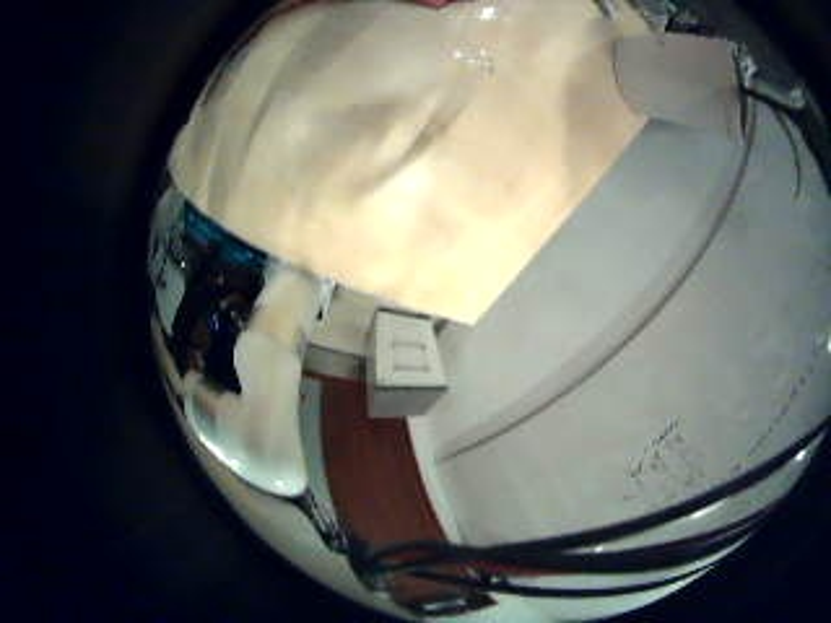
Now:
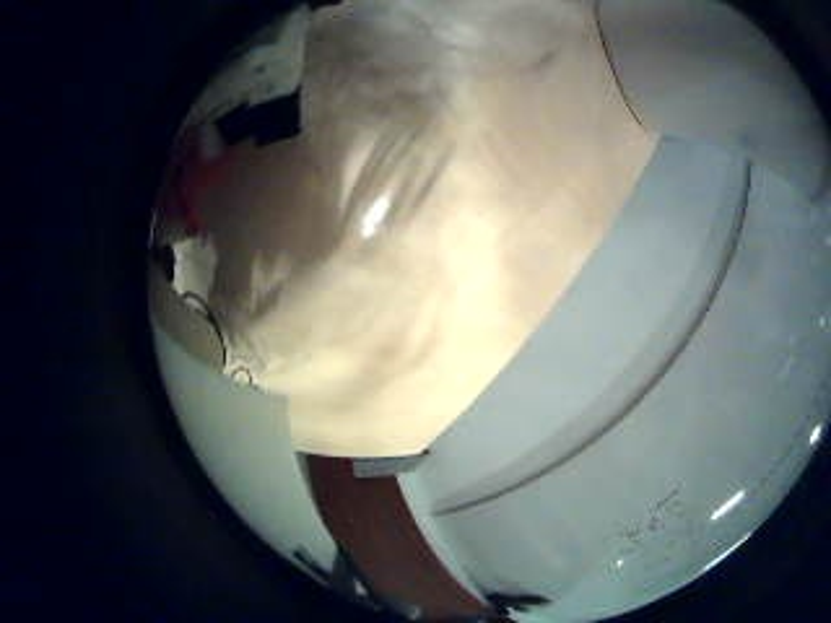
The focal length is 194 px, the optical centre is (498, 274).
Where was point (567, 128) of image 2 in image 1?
[594, 109]
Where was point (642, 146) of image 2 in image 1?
[635, 123]
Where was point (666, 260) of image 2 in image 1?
[666, 221]
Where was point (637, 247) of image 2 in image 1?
[645, 210]
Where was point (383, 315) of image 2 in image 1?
[517, 164]
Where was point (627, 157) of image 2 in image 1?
[624, 127]
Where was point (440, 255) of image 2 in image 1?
[544, 145]
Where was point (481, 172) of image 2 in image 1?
[563, 119]
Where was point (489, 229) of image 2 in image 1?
[562, 141]
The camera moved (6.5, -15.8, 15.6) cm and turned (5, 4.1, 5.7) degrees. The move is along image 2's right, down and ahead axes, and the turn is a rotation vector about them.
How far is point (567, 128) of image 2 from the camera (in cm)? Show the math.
Same point in image 1: (594, 109)
Lens distortion: too large to triangulate
Estimated depth: about 10.7 cm
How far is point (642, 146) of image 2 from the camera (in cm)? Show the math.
Same point in image 1: (635, 123)
Lens distortion: too large to triangulate
Estimated depth: about 15.4 cm
